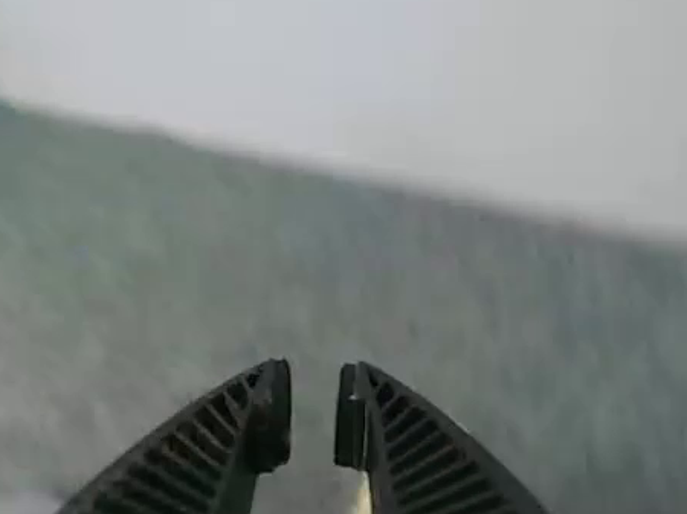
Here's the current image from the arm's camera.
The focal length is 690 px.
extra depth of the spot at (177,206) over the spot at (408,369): 4 inches
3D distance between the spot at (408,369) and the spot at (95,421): 7 inches
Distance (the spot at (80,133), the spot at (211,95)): 6 inches
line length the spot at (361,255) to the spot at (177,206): 6 inches
